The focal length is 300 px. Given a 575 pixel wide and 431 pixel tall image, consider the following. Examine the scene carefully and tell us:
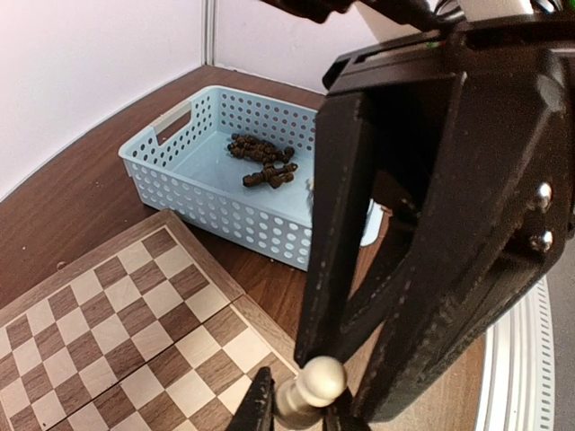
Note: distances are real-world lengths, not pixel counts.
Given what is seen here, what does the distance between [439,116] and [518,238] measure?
3.9cm

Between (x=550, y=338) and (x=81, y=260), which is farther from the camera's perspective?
(x=550, y=338)

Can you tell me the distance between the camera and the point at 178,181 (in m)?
0.29

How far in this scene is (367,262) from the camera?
1.136 ft

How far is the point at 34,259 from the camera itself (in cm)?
27.7

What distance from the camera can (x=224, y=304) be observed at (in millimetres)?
264

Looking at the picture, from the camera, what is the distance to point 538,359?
0.903ft

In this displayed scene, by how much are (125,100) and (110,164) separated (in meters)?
0.24

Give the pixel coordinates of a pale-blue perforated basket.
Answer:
(171, 166)

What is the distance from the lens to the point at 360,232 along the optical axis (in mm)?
80

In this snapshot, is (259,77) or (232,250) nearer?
(232,250)

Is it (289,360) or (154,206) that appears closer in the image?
(289,360)

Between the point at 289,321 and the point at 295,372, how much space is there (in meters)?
0.06

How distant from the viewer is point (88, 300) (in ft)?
0.79

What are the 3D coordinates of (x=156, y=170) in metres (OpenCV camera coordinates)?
(-0.143, -0.056, 0.286)

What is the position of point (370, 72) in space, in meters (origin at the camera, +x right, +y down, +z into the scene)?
(0.021, -0.044, 0.078)

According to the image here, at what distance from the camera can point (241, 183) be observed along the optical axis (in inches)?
15.92

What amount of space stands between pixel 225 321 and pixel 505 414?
31.8 centimetres
